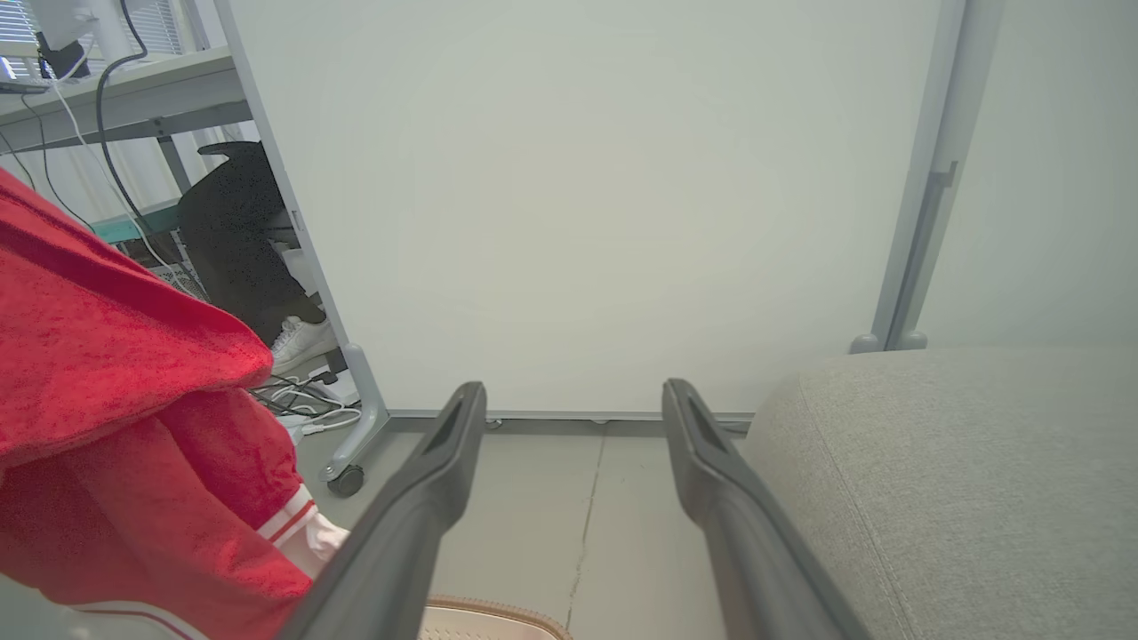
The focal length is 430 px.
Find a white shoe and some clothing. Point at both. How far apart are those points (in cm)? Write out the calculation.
White shoe: pixel (306, 340), depth ≈ 143.0 cm
Clothing: pixel (227, 207), depth ≈ 123.2 cm
Difference across the image ≈ 39.9 cm
Depth difference = 143.0 - 123.2 = 19.8 cm
Total distance = √(difference across the image² + depth difference²) = √(39.9² + 19.8²) = 44.5 cm
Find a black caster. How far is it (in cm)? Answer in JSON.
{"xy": [345, 485], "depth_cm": 85.5}
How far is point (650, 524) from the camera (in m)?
0.742
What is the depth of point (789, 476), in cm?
40.2
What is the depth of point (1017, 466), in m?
0.294
